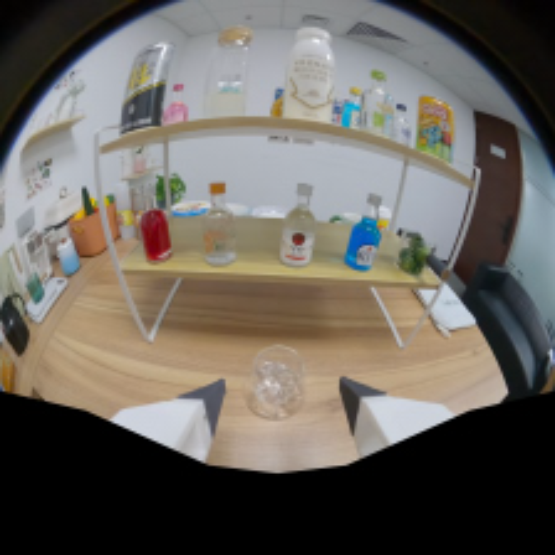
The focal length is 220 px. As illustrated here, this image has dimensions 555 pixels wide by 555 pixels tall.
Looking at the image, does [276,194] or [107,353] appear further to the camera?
[276,194]

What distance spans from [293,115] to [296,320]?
34.5 centimetres

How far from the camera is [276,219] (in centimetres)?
40.6

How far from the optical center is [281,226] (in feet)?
1.23

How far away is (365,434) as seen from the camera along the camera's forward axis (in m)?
0.07

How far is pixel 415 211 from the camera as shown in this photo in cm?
202.8

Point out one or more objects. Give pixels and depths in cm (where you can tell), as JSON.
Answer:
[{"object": "orange cap", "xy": [219, 189], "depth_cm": 21.3}, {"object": "blue bottle", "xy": [362, 239], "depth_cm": 24.9}, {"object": "white wire rack", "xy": [266, 263]}, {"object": "orange pot", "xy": [87, 231]}, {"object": "wooden table", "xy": [149, 360], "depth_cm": 30.0}, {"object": "red bottle", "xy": [154, 234], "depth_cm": 23.2}]

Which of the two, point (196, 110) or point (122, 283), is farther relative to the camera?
point (196, 110)

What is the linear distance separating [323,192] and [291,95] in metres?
1.95

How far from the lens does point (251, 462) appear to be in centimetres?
19.4

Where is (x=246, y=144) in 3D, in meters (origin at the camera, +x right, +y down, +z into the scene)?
(-0.279, -1.204, 1.661)

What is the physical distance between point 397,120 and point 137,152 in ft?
4.81

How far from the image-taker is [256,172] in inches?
71.50

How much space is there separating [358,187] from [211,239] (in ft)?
6.79

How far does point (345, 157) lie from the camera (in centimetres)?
172.9

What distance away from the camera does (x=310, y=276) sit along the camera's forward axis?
254 millimetres

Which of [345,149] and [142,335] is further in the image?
[345,149]

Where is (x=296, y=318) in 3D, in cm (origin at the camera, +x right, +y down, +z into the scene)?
(3.6, 7.7, 41.7)
